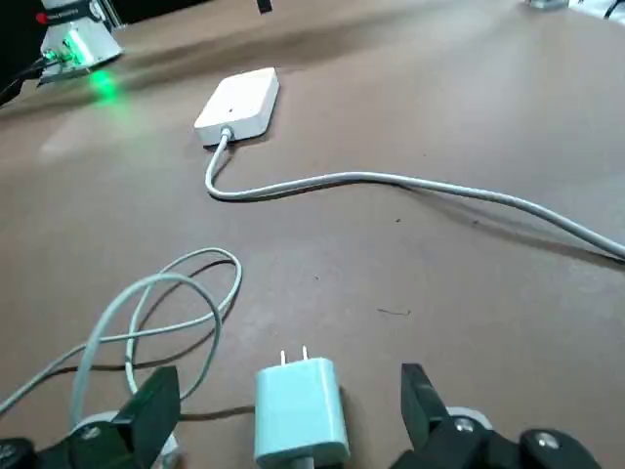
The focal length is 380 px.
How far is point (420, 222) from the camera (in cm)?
29.0
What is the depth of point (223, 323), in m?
0.26
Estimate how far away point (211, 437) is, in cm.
20.2
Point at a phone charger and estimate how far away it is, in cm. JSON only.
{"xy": [302, 413], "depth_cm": 17.5}
